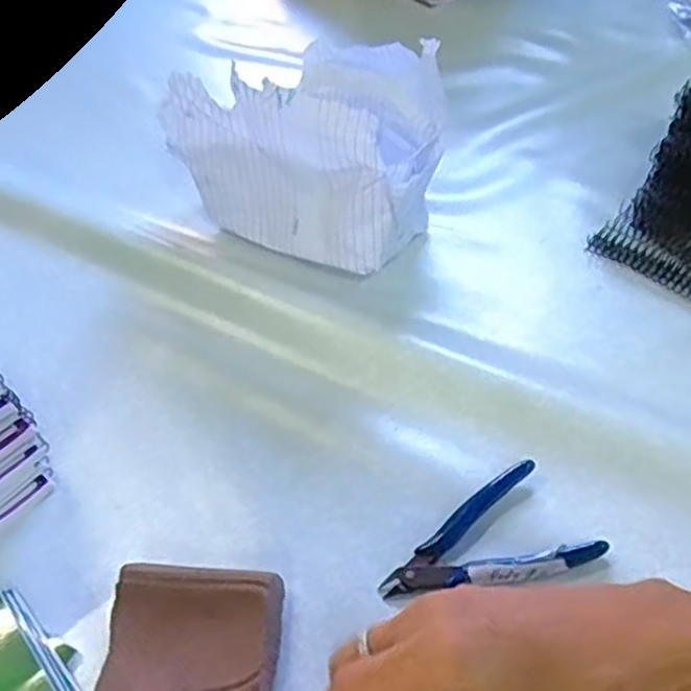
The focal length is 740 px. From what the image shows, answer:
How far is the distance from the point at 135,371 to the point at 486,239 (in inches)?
12.24

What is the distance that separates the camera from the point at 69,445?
50.8 cm

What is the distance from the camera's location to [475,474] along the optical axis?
0.462m

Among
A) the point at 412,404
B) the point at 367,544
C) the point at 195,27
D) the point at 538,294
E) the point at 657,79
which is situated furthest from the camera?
the point at 195,27

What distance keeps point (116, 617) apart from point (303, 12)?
1055 millimetres

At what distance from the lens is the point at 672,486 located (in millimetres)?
433

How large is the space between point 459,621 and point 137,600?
205 mm

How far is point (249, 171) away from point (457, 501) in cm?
32.2

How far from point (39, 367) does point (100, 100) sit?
1.488ft

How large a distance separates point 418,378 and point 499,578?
0.514 ft

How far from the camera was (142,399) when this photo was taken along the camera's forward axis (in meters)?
0.534

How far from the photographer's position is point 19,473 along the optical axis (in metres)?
0.467

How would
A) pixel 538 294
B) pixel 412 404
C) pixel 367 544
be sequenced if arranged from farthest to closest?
pixel 538 294 > pixel 412 404 > pixel 367 544

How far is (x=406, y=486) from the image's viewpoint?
458mm

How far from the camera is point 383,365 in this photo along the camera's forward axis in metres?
0.525

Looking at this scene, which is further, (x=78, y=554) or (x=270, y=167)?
(x=270, y=167)

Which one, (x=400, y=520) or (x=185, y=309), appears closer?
(x=400, y=520)

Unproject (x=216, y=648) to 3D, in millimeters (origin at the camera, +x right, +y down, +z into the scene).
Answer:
(-65, 154, 375)

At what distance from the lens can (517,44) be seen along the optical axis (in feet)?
3.050

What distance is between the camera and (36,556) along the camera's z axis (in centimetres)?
45.0

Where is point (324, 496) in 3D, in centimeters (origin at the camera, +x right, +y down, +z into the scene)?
(-1.3, 9.4, 45.9)

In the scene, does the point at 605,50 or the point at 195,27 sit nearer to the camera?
the point at 605,50

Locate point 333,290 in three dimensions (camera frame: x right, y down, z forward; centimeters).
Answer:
(-1.0, -4.4, 59.8)
